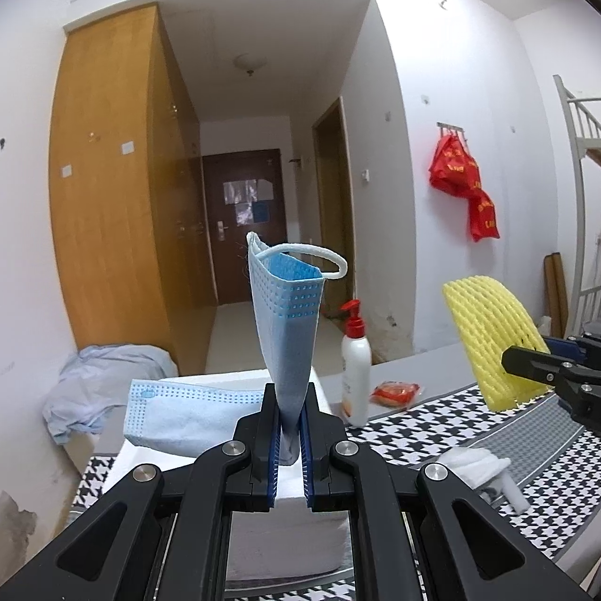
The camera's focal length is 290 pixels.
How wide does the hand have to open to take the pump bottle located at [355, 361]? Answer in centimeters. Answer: 4.1
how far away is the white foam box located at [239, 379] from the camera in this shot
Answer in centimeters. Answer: 30.4
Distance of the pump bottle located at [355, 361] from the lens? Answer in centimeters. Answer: 39.9
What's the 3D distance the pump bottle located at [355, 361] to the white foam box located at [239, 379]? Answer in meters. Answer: 0.175
